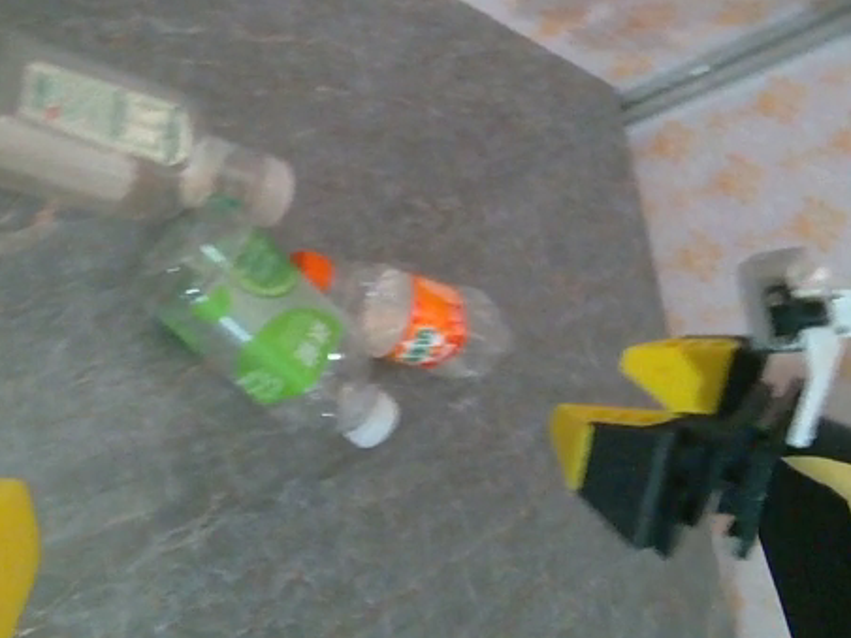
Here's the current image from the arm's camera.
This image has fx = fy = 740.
(1) For the slowest grab of the pale label at 95,128, should the gripper parked at the right or left edge of the picture be used?
Solution: right
(2) Sweeping your eyes across the image from right to left, which do you reach first, the green label at 251,326 or the orange label at 426,320?
Solution: the orange label
(3) Coming at the green label at 251,326 from the same side as the orange label at 426,320: is that the right or left in the camera image?
Solution: right
(4) If the pale label at 95,128 had to be moved to sit on the centre marker, should it go right or left?
Solution: right
